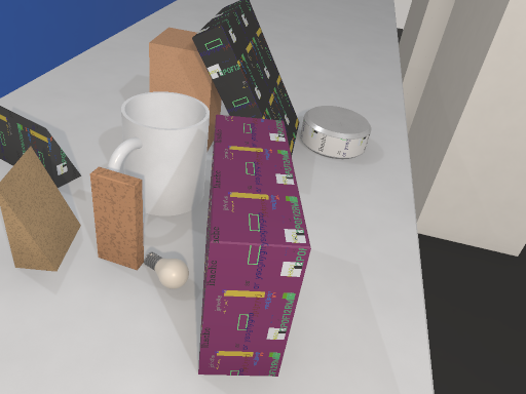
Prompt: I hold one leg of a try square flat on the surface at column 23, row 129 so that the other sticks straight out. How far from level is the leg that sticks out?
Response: 0 deg

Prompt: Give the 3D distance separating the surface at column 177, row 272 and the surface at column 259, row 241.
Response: 12.8 centimetres

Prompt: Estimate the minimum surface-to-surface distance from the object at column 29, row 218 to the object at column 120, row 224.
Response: 2.6 centimetres

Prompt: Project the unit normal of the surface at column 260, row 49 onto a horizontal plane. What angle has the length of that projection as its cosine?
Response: 31 deg

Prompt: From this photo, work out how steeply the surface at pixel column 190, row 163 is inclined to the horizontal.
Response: 90 deg

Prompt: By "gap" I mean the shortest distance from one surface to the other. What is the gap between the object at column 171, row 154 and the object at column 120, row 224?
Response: 2.5 centimetres

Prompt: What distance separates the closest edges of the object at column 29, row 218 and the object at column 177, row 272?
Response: 6.7 centimetres

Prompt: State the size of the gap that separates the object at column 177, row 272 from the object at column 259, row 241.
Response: 1.2 centimetres

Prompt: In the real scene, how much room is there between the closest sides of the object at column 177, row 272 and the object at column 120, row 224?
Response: 0.5 centimetres

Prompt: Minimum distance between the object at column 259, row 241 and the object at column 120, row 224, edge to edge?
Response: 5.0 centimetres

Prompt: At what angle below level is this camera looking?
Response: 35 deg

